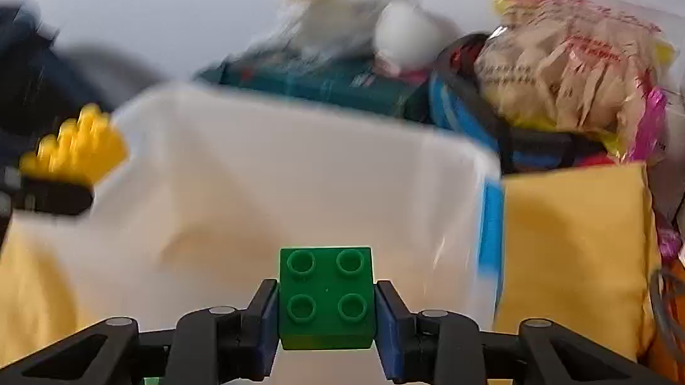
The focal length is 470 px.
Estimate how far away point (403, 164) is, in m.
0.33
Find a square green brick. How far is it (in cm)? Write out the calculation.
Location: (326, 286)
Opposite edges: (326, 248), (327, 349)
Size in the image = √((327 − 326)² + (349 − 248)²) = 101 px
Actual size ≈ 2.9 cm
Distance from the camera = focal length × actual size / size in the image = 470 × 2.9 / 101 = 13.5 cm
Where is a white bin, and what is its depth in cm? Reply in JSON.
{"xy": [228, 175], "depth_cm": 39.2}
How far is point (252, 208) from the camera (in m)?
0.40
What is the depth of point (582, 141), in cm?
46.1
